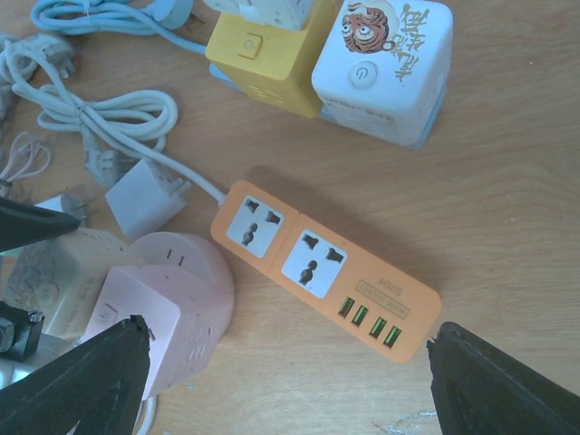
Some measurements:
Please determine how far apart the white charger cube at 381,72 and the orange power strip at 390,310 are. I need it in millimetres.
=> Roughly 131 millimetres in a straight line.
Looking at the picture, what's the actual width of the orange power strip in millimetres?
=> Looks like 47 millimetres.
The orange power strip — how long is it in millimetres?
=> I'd put the orange power strip at 156 millimetres.
